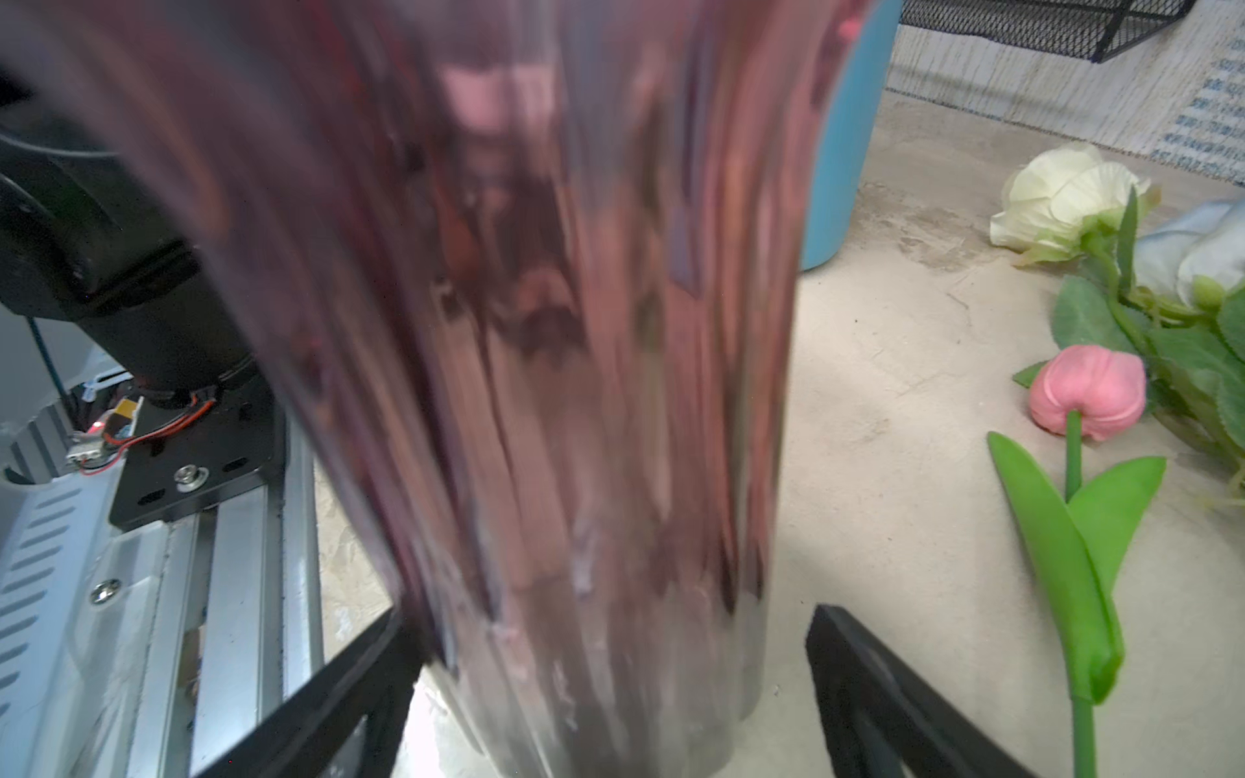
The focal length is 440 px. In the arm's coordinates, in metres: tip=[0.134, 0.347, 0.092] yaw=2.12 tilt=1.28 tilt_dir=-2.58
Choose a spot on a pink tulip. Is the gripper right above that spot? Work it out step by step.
Pink tulip: pixel (1091, 379)
Going straight down, the gripper lands at: (626, 727)
Error right in the image: about 0.211 m
Error up in the image: about 0.113 m
Image right, in the arm's axes = (cos(yaw), sin(yaw)) = (cos(2.12), sin(2.12)) = (-0.522, 0.853)
Image up, in the arm's axes = (-sin(yaw), cos(yaw)) = (-0.853, -0.522)
Move = error right * image right + error up * image up = 0.211 * (-0.522, 0.853) + 0.113 * (-0.853, -0.522) = (-0.207, 0.121) m
Target = tip + move = (0.134, 0.347) + (-0.207, 0.121) = (-0.073, 0.468) m
Distance to move = sqrt((-0.207)^2 + 0.121^2) = 0.240 m
Lined up (within 0.02 m)? 0.240 >= 0.02, so no
